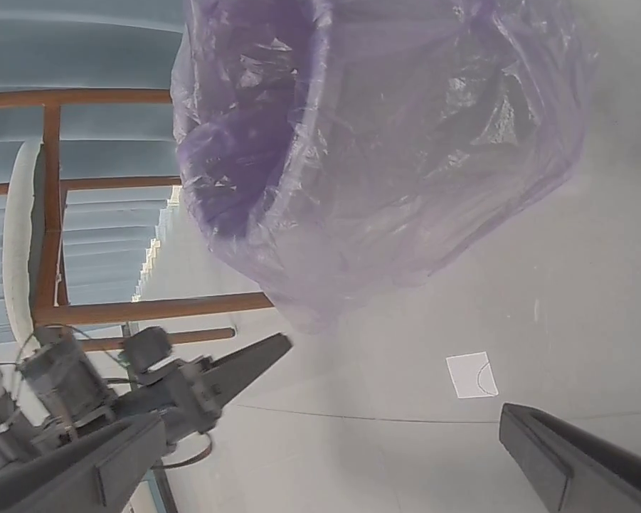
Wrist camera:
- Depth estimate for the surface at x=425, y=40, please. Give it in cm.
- 15.2 cm.
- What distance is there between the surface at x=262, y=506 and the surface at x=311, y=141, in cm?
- 110.6 cm
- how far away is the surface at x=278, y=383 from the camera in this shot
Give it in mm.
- Its depth is about 740 mm.
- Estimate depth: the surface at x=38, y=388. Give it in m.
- Maybe 0.241 m.
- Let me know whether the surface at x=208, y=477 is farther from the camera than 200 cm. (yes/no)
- no
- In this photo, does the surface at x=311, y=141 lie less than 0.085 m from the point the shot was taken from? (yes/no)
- no
